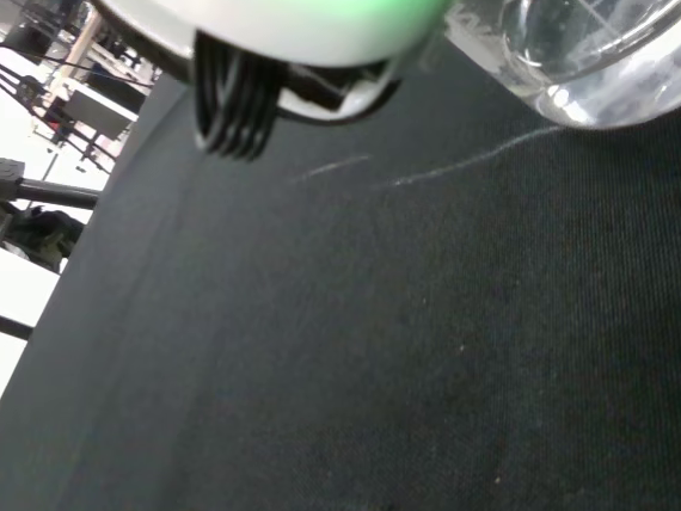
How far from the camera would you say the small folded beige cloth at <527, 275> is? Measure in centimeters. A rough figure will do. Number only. no small folded beige cloth in view
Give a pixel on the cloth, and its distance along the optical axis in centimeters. <366, 359>, 16 cm
